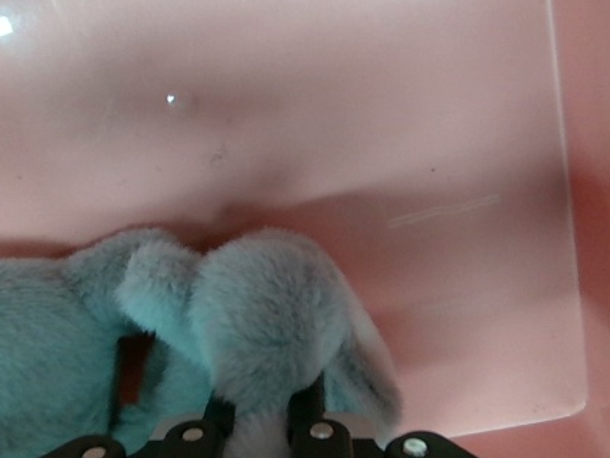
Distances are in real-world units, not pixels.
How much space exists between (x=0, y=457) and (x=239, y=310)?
7.4cm

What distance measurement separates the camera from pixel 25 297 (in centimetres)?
16.4

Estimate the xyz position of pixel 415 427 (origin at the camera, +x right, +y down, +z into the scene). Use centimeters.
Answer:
(4.3, 7.8, 22.6)

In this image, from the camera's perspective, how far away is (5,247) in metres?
0.195

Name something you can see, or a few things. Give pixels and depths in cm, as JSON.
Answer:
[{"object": "plush toy", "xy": [61, 370], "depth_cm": 16.1}]

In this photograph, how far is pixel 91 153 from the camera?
0.177 meters

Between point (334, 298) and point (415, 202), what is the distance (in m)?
0.051

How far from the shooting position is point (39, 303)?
6.47 inches

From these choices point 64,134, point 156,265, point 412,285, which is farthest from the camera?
point 412,285

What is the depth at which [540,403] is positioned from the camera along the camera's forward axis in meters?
0.217

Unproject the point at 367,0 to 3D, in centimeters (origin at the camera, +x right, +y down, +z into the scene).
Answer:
(1.8, -6.5, 15.3)

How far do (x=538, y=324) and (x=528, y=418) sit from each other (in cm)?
4.5

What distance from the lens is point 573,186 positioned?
0.174 meters

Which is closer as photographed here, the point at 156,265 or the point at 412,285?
the point at 156,265

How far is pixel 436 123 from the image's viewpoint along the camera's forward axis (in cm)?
16.8

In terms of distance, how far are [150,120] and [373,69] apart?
7.0 cm

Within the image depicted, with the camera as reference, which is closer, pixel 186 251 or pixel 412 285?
pixel 186 251

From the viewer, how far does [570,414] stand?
218 mm
